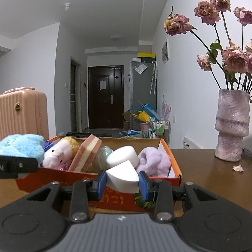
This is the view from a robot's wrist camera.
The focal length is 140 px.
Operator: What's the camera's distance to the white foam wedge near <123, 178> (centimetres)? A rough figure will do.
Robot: roughly 13 centimetres
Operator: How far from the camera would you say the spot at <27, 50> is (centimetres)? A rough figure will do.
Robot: roughly 229 centimetres
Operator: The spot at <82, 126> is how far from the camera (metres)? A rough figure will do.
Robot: roughly 4.23 metres
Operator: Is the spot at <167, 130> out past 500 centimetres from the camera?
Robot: no
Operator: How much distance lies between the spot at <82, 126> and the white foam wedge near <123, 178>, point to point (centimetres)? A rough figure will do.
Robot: roughly 431 centimetres
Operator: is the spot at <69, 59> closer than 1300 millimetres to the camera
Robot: no
